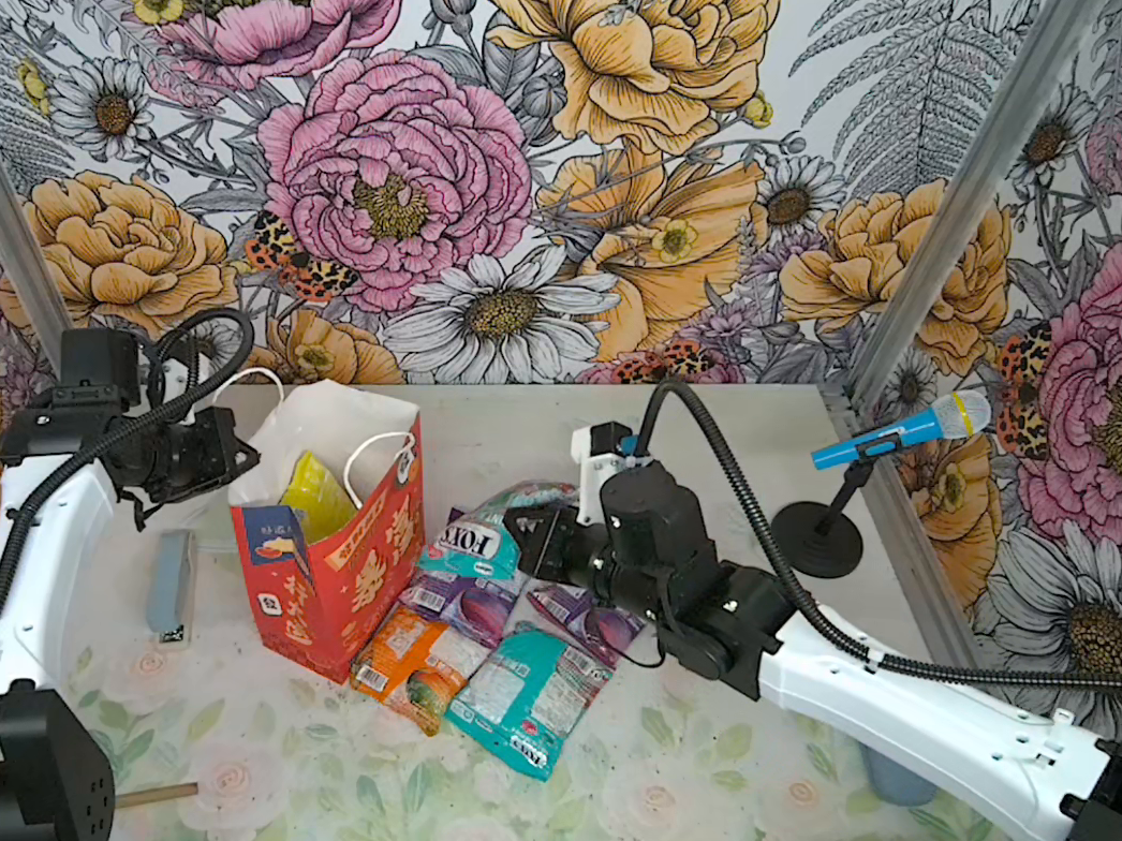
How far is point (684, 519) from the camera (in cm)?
57.6
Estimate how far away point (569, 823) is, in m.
0.845
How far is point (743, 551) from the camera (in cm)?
106.8
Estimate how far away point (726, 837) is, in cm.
83.5
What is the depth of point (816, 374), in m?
1.275
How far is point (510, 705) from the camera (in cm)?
88.9
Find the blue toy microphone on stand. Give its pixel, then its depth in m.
(813, 540), 1.049 m
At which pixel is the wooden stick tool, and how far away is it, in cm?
(166, 793), 86.6 cm
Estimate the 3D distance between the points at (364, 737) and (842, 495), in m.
0.638
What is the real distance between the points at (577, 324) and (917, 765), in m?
0.804
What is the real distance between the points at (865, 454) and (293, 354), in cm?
78.4
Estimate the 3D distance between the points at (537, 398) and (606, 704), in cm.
50.0
